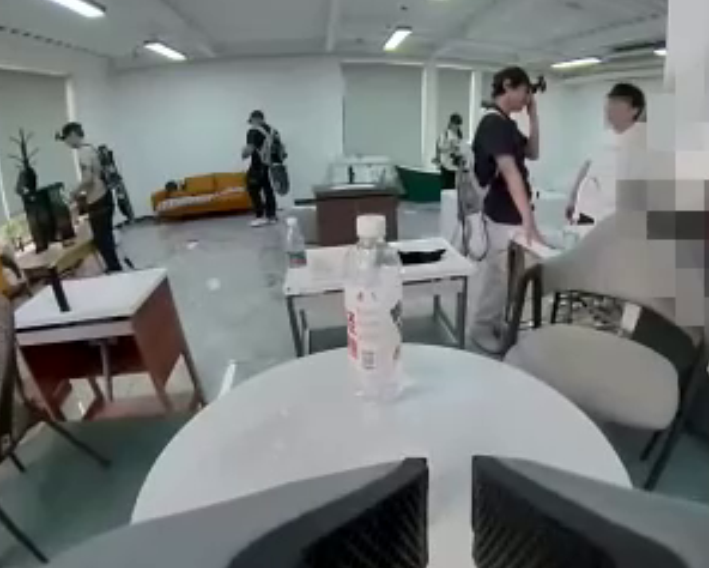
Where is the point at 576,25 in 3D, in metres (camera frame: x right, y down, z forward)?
(2.757, -3.554, 3.591)

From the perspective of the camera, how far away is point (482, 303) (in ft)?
6.616

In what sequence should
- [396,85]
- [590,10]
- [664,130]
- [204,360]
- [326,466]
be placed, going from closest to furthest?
[326,466] → [664,130] → [204,360] → [590,10] → [396,85]

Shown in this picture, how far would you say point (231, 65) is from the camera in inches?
216.14

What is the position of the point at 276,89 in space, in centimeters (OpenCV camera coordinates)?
(-138.6, -315.3, 568.0)

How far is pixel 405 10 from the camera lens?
398.6cm

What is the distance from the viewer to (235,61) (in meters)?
5.471

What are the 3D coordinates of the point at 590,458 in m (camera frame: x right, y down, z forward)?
(0.240, 0.192, 0.307)

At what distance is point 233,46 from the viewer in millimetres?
5280

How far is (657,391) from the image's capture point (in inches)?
24.83

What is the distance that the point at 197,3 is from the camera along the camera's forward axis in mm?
3580

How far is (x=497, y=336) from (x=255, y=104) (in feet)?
18.163

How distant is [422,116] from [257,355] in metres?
4.856

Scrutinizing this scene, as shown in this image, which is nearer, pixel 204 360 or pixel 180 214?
pixel 204 360

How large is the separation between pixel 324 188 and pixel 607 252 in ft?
10.058

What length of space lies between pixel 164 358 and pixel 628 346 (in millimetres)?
1694

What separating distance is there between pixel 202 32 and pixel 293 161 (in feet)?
8.014

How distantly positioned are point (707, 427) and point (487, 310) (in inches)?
53.03

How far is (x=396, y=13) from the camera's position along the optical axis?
4088 millimetres

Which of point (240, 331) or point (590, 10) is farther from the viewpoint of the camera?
point (590, 10)

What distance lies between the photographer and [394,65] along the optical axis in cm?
537.2

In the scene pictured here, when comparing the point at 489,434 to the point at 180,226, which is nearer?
the point at 489,434

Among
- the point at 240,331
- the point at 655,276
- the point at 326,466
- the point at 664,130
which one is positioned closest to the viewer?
the point at 326,466
